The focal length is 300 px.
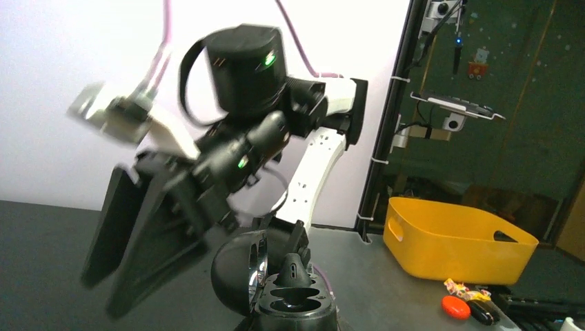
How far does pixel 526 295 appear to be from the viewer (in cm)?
64.9

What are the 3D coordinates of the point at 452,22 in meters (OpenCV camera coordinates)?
(0.340, -0.314, 0.641)

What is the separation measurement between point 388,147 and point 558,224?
3021 millimetres

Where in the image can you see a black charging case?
(296, 303)

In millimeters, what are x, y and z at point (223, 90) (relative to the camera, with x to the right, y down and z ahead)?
(-56, -61, 236)

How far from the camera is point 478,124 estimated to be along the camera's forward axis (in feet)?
8.159

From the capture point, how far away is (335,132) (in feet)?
1.710

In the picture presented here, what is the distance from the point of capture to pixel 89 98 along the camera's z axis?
189mm

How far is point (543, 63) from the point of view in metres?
2.372

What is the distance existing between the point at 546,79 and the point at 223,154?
3.101 meters

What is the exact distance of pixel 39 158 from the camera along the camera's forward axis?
2.178ft

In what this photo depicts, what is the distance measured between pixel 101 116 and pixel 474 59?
108.56 inches

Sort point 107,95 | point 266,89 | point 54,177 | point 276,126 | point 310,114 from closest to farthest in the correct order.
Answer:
point 107,95 < point 266,89 < point 276,126 < point 310,114 < point 54,177

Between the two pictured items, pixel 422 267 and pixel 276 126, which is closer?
pixel 276 126

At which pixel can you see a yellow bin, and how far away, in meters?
[455, 238], 0.588 meters

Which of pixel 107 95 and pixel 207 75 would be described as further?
pixel 207 75

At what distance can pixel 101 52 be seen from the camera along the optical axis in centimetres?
62.4

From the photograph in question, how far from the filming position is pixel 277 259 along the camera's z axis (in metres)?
0.402

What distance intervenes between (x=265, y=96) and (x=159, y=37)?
514 millimetres
